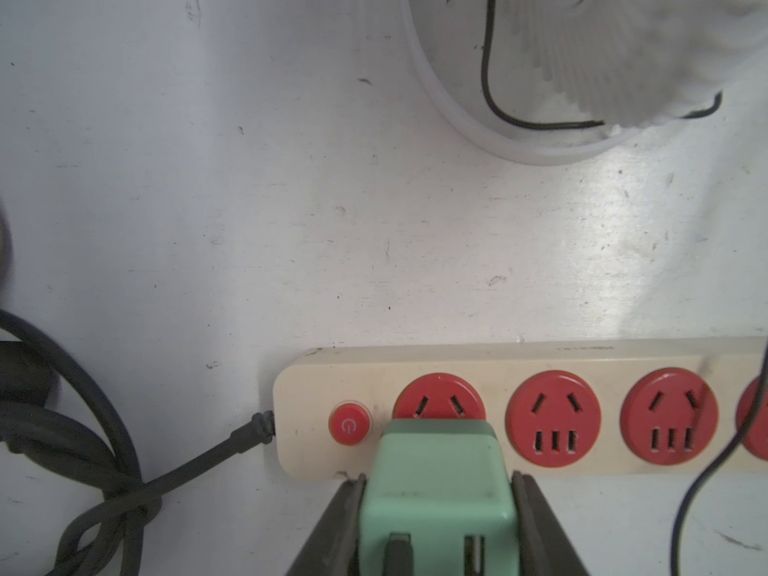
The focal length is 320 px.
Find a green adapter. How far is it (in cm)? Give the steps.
Position in the image: (437, 497)
Opposite edges: (362, 497), (513, 497)
Size in the image = 513 - 362 = 151 px
Actual size ≈ 3.6 cm
Depth = focal length × actual size / size in the image = 320 × 3.6 / 151 = 7.6 cm
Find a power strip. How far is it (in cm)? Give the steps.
Position in the image: (338, 390)
Opposite edges: (275, 416), (738, 404)
Size in the image = √((738 - 275)² + (416 - 404)²) = 463 px
Actual size ≈ 18.2 cm
Depth = focal length × actual size / size in the image = 320 × 18.2 / 463 = 12.6 cm
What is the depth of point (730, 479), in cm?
15.9
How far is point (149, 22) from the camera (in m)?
0.14
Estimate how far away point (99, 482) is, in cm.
14.5
